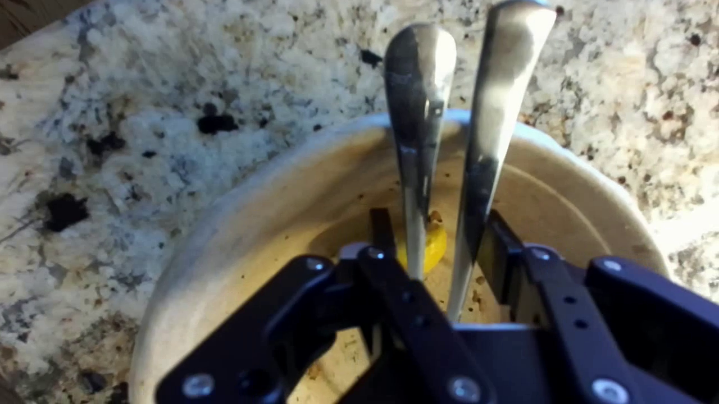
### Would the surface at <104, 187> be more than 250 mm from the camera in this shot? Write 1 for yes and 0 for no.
0

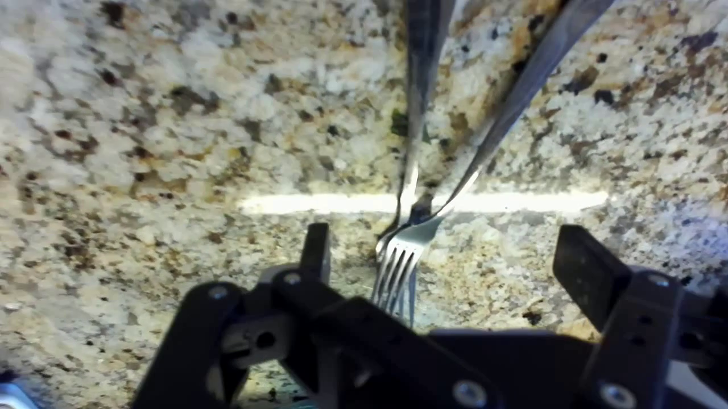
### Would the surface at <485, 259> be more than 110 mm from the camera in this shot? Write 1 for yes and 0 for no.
1

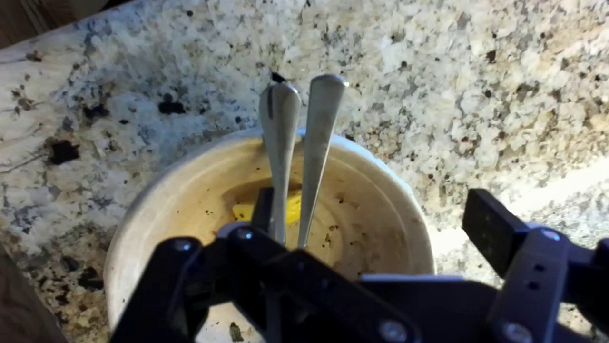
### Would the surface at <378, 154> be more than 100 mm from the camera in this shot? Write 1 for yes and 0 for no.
1

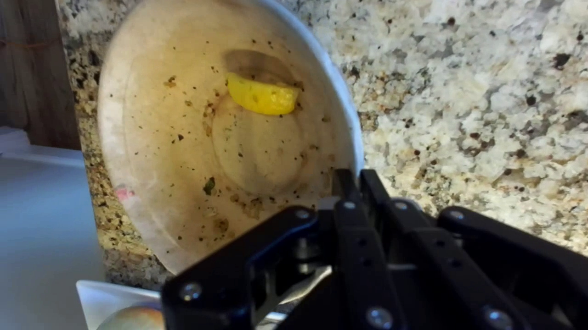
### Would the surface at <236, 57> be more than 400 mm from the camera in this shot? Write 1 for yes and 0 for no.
0

